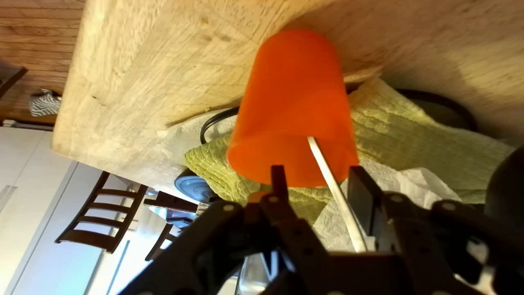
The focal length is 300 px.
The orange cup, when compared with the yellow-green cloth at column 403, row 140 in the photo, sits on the left.
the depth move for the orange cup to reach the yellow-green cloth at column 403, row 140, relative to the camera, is farther
